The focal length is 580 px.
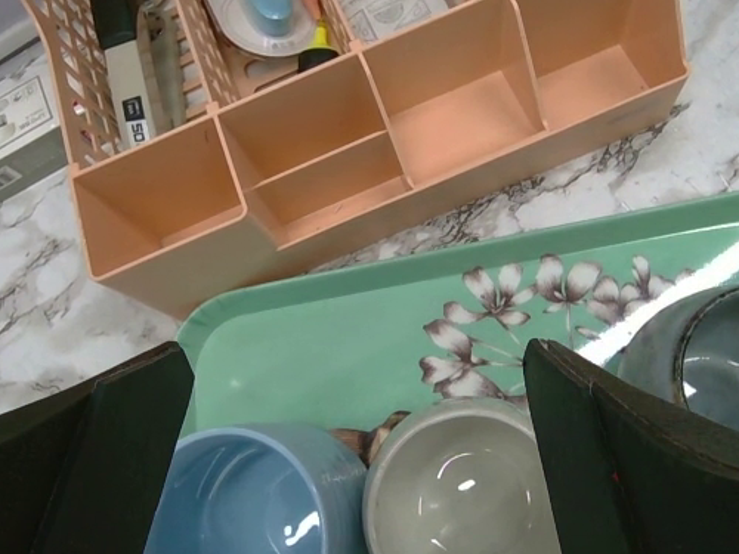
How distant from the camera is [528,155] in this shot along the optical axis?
32.2 centimetres

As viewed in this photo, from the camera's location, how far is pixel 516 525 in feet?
0.910

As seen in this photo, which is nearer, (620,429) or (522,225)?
(620,429)

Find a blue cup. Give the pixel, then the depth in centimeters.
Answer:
[238, 526], 31.0 centimeters

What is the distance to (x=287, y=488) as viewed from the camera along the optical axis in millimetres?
312

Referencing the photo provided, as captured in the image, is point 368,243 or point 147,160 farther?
point 368,243

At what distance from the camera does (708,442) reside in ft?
0.259

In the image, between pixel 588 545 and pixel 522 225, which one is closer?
pixel 588 545

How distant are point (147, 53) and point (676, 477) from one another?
40.0 centimetres

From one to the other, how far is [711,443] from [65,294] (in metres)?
0.392

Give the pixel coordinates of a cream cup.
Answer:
(466, 511)

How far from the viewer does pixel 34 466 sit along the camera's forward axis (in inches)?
3.33

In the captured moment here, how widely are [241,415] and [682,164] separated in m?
0.294

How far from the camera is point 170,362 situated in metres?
0.138

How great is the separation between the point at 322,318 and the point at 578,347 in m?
0.144

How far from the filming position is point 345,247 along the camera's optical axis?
1.129ft

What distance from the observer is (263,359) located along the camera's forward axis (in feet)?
1.113

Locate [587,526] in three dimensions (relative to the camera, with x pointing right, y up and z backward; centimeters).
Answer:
(4.0, -4.6, -10.5)

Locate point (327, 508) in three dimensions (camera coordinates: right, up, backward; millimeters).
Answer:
(-16, -91, -226)
